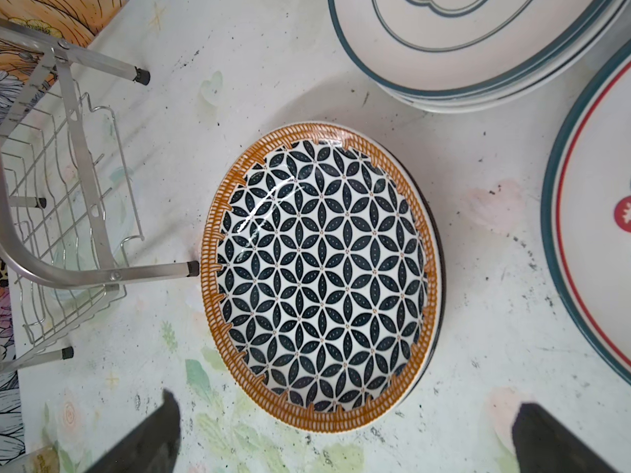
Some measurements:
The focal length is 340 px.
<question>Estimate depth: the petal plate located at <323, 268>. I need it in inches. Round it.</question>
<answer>11 inches</answer>
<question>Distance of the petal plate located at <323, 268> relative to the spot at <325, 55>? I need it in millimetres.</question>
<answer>168 millimetres</answer>
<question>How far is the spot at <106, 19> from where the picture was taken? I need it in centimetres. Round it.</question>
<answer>51 centimetres</answer>
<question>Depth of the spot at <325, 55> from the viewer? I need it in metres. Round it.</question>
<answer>0.29 metres</answer>
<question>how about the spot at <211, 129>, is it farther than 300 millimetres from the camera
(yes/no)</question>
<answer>yes</answer>
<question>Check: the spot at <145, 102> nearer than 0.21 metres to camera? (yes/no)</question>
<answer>no</answer>
